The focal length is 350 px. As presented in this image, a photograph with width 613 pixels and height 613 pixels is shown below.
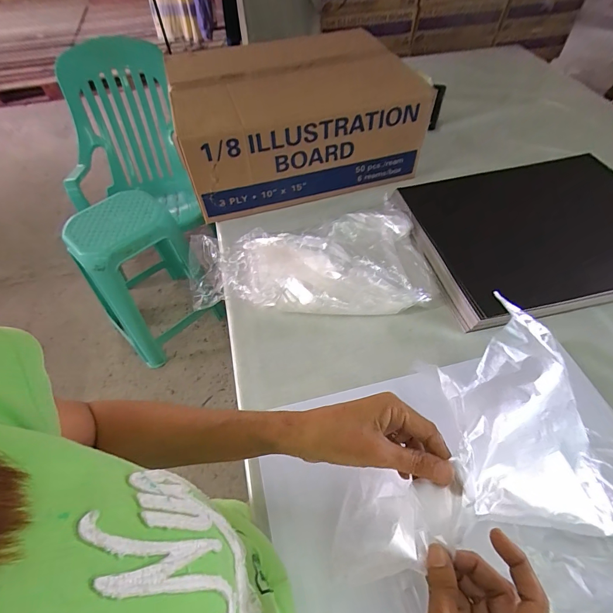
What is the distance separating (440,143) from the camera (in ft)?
3.236

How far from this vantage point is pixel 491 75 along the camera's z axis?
45.71 inches

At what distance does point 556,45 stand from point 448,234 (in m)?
1.597

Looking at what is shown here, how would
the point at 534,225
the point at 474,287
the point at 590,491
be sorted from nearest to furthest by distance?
the point at 590,491 → the point at 534,225 → the point at 474,287

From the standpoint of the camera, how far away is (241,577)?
247 mm

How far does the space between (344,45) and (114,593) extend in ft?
3.433

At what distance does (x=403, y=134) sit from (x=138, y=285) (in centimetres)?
161.1

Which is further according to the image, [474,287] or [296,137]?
[474,287]

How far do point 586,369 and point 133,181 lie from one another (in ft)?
7.411

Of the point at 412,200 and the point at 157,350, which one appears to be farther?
the point at 157,350

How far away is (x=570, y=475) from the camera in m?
0.392

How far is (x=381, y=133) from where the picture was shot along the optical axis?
0.756 metres

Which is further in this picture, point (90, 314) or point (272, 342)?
point (90, 314)

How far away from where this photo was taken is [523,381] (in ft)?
1.118

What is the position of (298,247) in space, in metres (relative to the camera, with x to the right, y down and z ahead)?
(-0.016, -0.110, 0.663)

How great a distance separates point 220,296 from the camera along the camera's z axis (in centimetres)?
62.9

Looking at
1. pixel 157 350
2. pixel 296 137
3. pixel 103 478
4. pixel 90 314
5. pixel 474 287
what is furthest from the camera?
pixel 90 314

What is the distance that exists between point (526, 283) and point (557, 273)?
8.6 centimetres

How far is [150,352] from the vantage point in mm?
1496

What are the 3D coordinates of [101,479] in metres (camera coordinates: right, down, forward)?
(-0.117, 0.098, 0.200)

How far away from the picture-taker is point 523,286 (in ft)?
3.743

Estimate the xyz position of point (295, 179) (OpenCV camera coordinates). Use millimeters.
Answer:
(-26, -279, 779)

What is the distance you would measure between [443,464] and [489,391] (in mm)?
101
